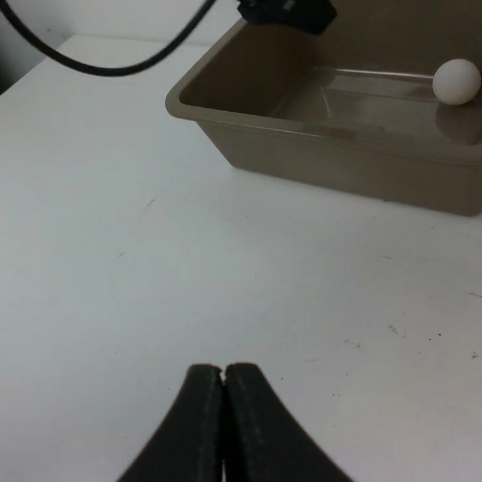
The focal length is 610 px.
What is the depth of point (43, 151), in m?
0.743
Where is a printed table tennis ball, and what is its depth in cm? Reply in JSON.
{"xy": [456, 84], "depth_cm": 52.5}
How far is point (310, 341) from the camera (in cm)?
43.7
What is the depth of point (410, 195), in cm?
47.0
